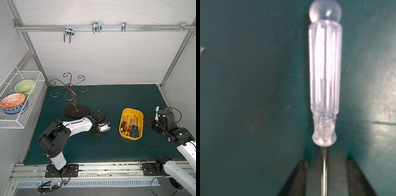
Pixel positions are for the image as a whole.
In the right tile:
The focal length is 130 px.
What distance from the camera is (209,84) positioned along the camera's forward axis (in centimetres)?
10.6

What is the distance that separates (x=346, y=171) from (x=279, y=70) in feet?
0.267

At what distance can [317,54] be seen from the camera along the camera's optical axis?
0.222ft

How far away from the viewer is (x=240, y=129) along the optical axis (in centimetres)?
10.9

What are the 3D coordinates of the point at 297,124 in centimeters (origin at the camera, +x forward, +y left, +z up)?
(9.4, -0.1, -1.8)

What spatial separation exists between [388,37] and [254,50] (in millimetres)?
81

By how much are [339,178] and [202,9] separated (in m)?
0.142

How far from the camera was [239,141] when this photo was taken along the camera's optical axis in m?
0.113

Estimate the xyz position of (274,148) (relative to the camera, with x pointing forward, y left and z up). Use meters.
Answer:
(0.105, 0.017, -0.037)

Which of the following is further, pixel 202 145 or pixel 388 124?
pixel 202 145

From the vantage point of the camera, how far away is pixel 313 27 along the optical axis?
66 mm

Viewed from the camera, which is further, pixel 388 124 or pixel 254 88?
pixel 254 88

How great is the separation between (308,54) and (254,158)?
9.0cm

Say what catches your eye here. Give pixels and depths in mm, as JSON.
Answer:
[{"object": "screwdriver", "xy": [326, 70], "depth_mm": 69}]

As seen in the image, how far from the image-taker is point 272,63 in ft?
0.286

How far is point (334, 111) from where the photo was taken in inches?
3.01

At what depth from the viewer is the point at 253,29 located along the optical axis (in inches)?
3.35
